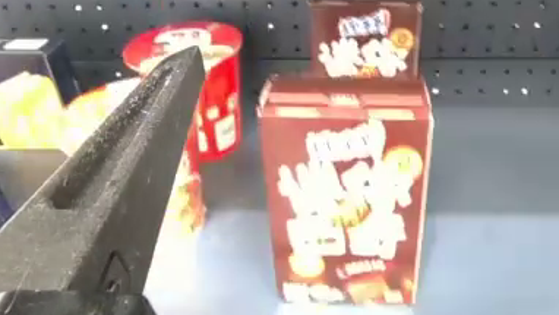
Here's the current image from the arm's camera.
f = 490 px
Q: How far should the jaws open to grab the brown box at (346, 128)? Give it in mm. Just the number.
A: 88
